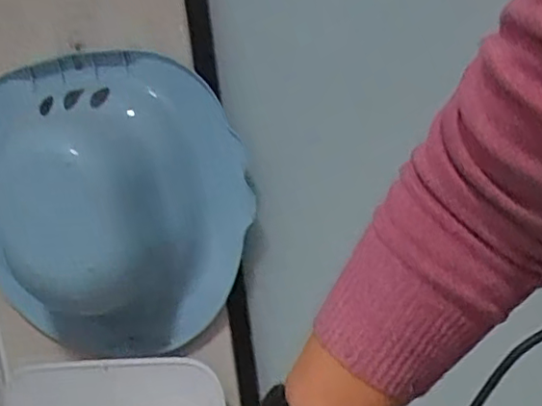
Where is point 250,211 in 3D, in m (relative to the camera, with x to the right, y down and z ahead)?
(-0.026, 0.010, 0.820)

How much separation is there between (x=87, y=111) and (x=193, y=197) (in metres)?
0.163

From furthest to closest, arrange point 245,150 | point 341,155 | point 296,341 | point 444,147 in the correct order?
point 296,341 → point 341,155 → point 245,150 → point 444,147

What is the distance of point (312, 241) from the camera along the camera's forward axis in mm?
926

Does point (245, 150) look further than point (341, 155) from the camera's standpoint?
No

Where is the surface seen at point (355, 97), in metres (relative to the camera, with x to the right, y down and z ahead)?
(0.095, -0.118, 0.720)

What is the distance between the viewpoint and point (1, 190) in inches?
31.50

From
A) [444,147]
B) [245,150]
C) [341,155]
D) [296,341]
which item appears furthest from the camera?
[296,341]

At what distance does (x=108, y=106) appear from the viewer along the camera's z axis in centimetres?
75.9

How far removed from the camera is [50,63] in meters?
0.767

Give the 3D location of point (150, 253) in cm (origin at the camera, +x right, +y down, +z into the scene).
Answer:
(-15.6, 6.6, 83.6)

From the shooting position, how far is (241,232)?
82.5cm

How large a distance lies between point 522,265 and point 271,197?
1.754 feet

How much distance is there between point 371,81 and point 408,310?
43.5 cm

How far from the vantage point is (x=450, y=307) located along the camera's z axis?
31.5cm

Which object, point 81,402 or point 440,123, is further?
point 81,402

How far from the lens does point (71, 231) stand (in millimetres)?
811

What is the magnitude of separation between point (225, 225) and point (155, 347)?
0.198 metres

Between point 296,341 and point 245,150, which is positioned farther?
point 296,341

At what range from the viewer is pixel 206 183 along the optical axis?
782 millimetres

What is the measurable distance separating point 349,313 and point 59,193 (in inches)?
21.72

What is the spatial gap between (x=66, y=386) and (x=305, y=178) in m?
0.400

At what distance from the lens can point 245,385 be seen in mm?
949
